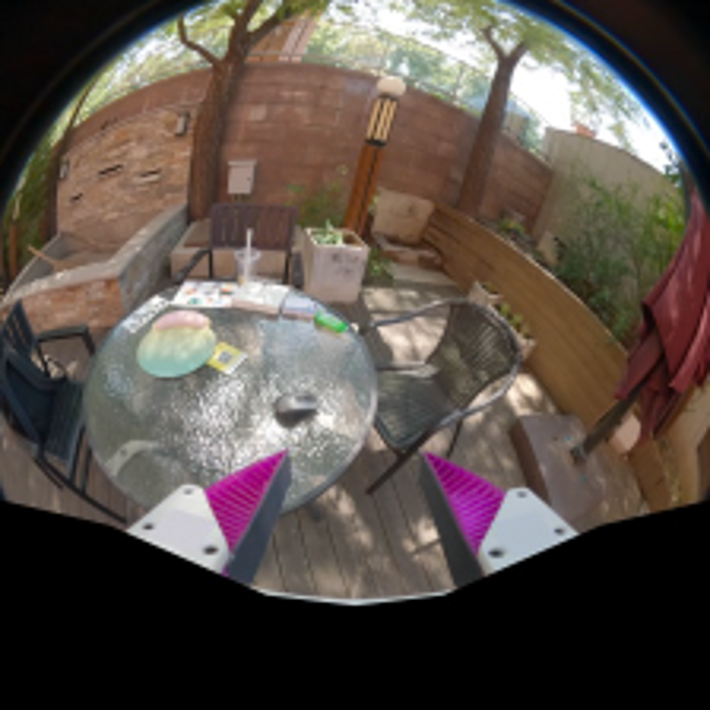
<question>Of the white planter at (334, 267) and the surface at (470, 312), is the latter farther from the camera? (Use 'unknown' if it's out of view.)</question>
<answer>no</answer>
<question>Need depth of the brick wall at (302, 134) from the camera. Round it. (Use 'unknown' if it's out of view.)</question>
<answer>2.6m</answer>
